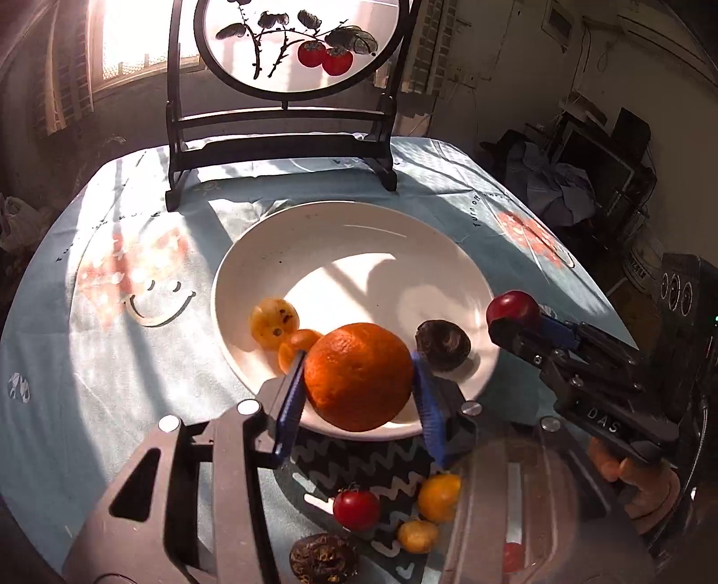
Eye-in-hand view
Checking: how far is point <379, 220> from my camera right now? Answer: 12.5 inches.
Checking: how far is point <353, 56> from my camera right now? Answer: 11.6 inches.
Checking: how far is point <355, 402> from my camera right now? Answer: 3.5 inches.
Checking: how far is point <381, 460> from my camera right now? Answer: 6.6 inches.
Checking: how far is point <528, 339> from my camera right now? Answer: 5.4 inches.
